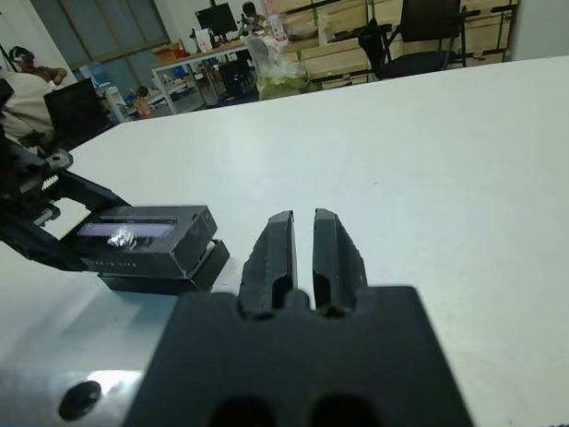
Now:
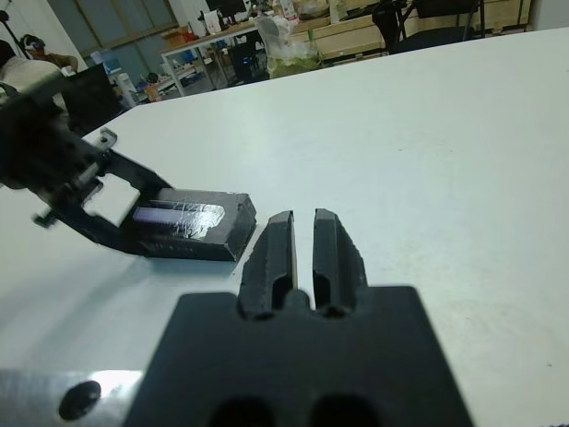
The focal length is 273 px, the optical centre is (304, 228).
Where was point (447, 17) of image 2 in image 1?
[430, 42]
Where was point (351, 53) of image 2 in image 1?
[339, 73]
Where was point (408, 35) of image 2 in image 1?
[392, 58]
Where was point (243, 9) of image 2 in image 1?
[235, 28]
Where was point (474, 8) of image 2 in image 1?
[455, 34]
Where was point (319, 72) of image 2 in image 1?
[308, 95]
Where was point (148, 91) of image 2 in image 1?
[138, 105]
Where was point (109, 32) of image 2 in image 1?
[99, 46]
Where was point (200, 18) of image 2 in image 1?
[192, 36]
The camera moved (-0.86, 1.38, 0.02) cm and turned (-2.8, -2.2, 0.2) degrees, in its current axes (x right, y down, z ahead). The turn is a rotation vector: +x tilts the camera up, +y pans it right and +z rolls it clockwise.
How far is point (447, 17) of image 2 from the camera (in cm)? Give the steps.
Same point in image 1: (430, 42)
Lens distortion: small
Corrected for the turn = (430, 42) rotated by (2.8, 2.2, -0.2) degrees = (447, 17)
Parallax in x = 447 - 447 = 0 px, too small to triangulate
Estimated depth: about 201.5 cm
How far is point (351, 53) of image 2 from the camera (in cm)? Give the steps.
Same point in image 1: (339, 73)
Lens distortion: small
Corrected for the turn = (339, 73) rotated by (2.8, 2.2, -0.2) degrees = (350, 54)
Parallax in x = 350 - 351 = -1 px, too small to triangulate
Estimated depth: about 239.0 cm
